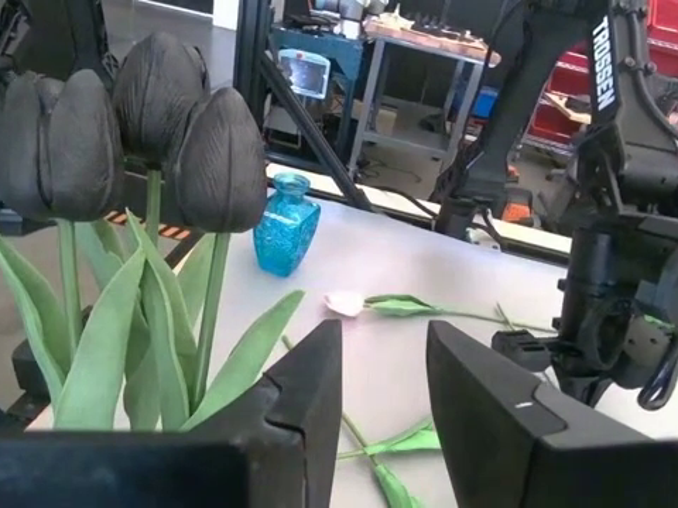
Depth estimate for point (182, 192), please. Its depth is about 5.4 in.
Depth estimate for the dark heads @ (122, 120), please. Its depth is about 6.0 in.
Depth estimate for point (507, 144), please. Its depth is about 24.6 in.
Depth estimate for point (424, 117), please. Its depth is about 131.3 in.
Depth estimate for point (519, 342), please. Its depth is about 16.6 in.
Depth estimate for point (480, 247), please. Its depth is about 29.8 in.
